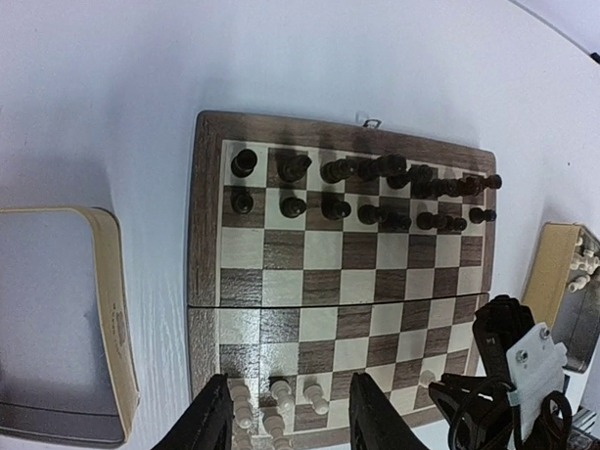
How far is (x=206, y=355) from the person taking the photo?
232 millimetres

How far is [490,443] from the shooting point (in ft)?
0.505

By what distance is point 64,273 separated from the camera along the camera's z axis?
0.221 metres

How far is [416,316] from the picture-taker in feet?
0.915

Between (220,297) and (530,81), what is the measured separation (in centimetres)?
46.5

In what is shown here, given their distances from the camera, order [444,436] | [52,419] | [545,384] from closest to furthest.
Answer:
[545,384], [52,419], [444,436]

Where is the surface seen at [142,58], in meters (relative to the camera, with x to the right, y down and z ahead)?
(-0.131, -0.139, 0.233)

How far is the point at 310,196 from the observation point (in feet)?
0.820

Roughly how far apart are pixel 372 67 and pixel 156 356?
322mm

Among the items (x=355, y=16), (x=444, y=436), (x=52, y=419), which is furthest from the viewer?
(x=444, y=436)

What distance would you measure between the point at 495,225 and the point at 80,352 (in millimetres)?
407

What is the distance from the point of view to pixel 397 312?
0.897 feet

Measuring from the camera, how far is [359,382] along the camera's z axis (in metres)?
0.087

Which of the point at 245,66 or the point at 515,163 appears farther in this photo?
the point at 515,163

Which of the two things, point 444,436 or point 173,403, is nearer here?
point 173,403

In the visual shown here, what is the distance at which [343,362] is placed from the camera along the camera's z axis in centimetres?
26.2

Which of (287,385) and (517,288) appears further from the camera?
(517,288)

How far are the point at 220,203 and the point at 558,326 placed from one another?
1.644 feet

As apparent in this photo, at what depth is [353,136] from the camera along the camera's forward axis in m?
0.258

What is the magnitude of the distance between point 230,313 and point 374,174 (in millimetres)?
152

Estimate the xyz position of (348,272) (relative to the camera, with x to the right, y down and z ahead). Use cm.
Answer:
(3.9, 3.7, 25.9)

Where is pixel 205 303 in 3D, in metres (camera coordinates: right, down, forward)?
(-0.068, 0.057, 0.231)

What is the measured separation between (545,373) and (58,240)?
36.1cm
